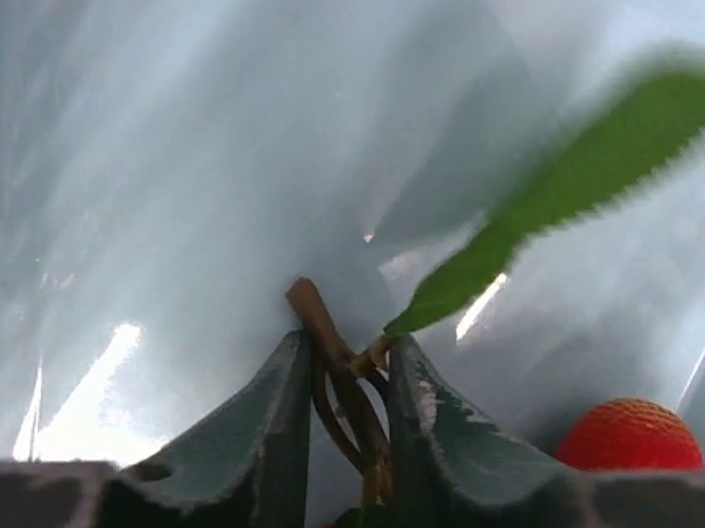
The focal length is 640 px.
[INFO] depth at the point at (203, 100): 0.121 m.
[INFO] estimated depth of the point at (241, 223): 0.132 m.
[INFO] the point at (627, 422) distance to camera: 0.164 m.
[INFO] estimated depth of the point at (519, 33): 0.132 m.
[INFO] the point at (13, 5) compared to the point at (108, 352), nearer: The point at (13, 5).
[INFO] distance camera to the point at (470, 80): 0.133 m.
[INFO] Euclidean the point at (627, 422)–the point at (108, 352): 0.128 m.
